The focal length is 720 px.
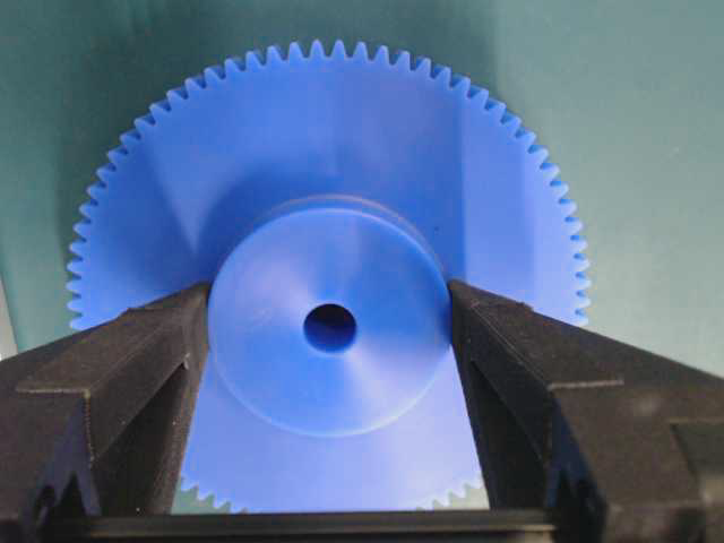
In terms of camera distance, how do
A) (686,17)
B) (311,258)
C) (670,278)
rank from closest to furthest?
(311,258), (686,17), (670,278)

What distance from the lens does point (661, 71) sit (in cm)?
17.8

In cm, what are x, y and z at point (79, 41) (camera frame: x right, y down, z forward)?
(-6.5, -5.5, 17.4)

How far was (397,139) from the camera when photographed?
0.161 metres

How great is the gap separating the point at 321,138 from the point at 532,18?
0.061m

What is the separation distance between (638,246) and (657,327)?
26 mm

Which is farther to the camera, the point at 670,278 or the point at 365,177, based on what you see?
the point at 670,278

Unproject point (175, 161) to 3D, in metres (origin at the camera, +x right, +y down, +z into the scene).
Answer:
(-0.039, -0.024, 0.161)

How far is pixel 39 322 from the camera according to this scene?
0.199m

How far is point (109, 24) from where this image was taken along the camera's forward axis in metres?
0.173

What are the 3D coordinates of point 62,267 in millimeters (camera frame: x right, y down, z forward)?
(-77, 0, 193)

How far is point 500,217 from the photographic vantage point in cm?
16.5

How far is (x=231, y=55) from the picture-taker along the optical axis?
0.576ft

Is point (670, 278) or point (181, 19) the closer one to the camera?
point (181, 19)

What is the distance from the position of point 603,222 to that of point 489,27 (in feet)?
0.195

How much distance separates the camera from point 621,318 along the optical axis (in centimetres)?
20.1

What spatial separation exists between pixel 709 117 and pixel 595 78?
1.26 inches

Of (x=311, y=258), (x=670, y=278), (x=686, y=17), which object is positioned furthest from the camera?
(x=670, y=278)

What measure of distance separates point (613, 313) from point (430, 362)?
7.0cm

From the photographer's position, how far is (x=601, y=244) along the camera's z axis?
19.3cm

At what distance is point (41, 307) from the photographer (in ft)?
0.647

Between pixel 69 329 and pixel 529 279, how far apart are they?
4.93 inches

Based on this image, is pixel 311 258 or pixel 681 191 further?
pixel 681 191
